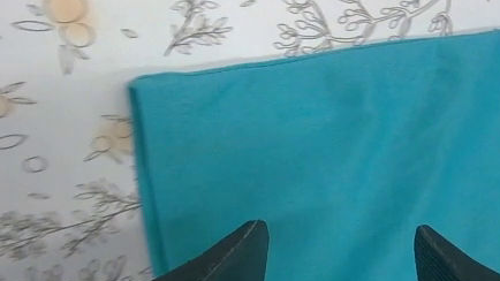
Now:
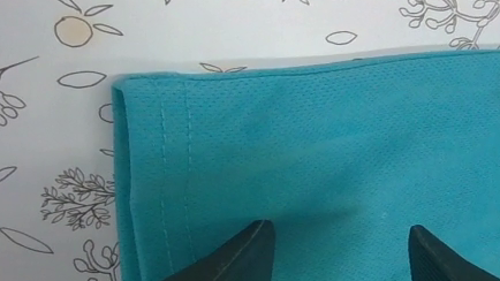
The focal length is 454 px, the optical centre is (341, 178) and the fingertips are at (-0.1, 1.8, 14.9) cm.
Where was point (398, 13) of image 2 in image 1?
[272, 47]
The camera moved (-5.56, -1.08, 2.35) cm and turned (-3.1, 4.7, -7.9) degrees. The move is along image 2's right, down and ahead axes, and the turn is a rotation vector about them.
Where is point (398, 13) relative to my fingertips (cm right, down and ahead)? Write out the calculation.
In image 1: (272, 47)
Lens distortion: small
With the camera's turn undone = (272, 47) rotated by (3.1, -4.7, 7.9) degrees = (253, 7)
Disparity in x = 253 - 398 = -145 px
Pixels from centre = 253 - 341 = -88 px
Depth = (focal length * move right - pixels from centre * move ahead) / disparity = (454 * (-5.56) - (-88) * 2.35) / (-145) = (-2524.24 - (-206.8)) / (-145) = -2317.44 / (-145) = 16.0 cm
Right of the camera = (x - centre x) * depth / focal length = (398 - 341) * 16.0 / 454 = 2.0 cm
Down from the camera = (y - centre y) * depth / focal length = (13 - 178) * 16.0 / 454 = -5.8 cm
Offset = (right, down, depth) - fingertips = (2.0, -5.8, 16.0) - (-0.1, 1.8, 14.9) = (2.1, -7.6, 1.1) cm
Would closing now pinch that exact spot? no
